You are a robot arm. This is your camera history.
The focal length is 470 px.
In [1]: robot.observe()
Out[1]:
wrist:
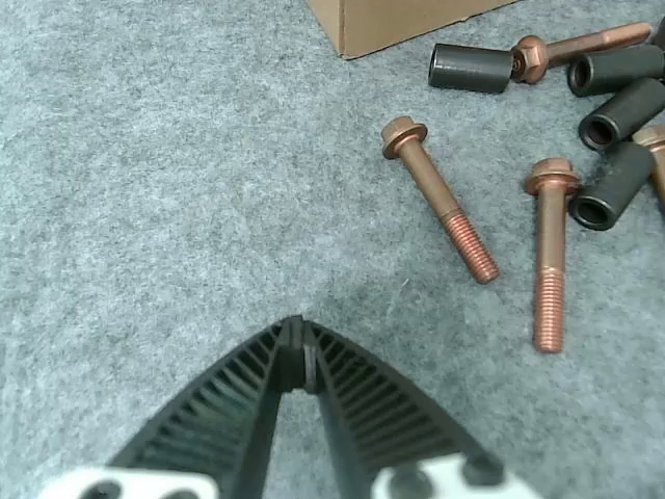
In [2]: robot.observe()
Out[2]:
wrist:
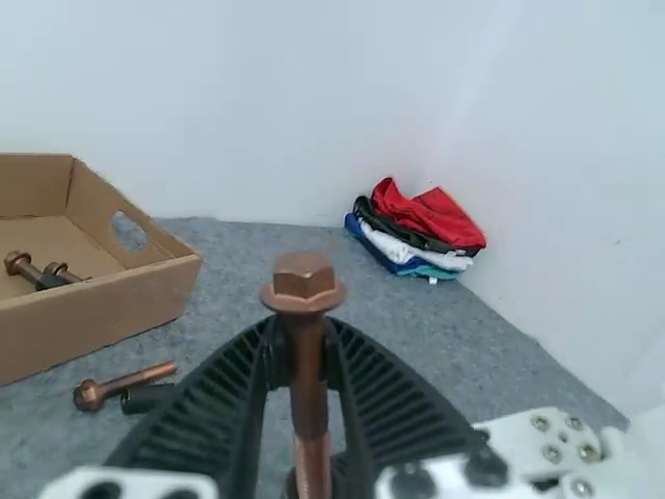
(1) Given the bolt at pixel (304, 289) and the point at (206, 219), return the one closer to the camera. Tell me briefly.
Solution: The bolt at pixel (304, 289) is nearer.
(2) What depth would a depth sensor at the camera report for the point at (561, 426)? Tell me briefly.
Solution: Its depth is about 0.146 m.
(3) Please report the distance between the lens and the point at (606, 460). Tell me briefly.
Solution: It's about 0.135 m away.
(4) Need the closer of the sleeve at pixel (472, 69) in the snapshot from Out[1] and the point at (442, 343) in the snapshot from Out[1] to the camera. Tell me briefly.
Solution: The point at (442, 343) in the snapshot from Out[1].
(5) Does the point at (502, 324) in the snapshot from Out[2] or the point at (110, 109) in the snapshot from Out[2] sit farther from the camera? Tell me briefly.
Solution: The point at (502, 324) in the snapshot from Out[2], I'd say.
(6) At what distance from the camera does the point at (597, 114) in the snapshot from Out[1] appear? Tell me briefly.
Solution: Somewhere near 0.193 m.
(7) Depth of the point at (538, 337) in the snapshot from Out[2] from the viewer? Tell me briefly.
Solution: About 0.694 m.
